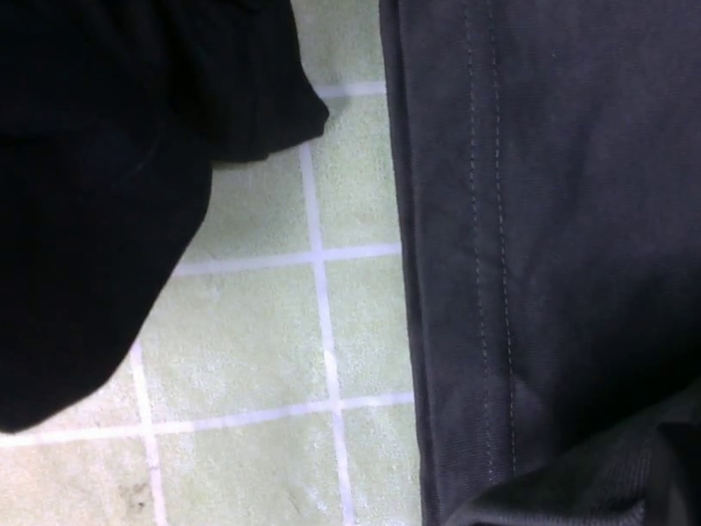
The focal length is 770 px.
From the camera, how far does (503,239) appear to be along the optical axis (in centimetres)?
18.0

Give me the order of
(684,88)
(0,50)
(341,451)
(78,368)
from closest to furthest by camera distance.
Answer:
(0,50)
(78,368)
(684,88)
(341,451)

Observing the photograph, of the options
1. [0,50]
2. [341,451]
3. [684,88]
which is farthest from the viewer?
[341,451]

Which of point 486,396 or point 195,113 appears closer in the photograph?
point 195,113

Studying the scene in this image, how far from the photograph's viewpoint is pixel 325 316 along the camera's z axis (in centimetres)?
19.6

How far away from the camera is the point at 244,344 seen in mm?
198

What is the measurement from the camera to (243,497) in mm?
205

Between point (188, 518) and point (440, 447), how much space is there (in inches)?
2.75

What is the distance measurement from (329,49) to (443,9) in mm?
29

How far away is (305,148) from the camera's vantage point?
0.19 m

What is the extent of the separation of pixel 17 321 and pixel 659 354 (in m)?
0.14

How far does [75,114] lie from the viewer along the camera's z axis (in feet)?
0.42

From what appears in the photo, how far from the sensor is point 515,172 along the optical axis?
178 millimetres

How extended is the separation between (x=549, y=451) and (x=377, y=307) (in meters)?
0.06

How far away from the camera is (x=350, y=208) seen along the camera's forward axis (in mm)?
191

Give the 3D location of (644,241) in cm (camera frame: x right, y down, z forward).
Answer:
(7.0, -0.5, 17.9)

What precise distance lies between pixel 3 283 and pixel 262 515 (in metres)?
0.10

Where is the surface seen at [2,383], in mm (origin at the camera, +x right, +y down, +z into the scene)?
(-59, 21, 139)

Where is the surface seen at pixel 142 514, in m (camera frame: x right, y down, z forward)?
(-0.054, 0.066, 0.207)

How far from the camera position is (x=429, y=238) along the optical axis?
0.596 feet

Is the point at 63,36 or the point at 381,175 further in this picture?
the point at 381,175

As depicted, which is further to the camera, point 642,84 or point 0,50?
point 642,84
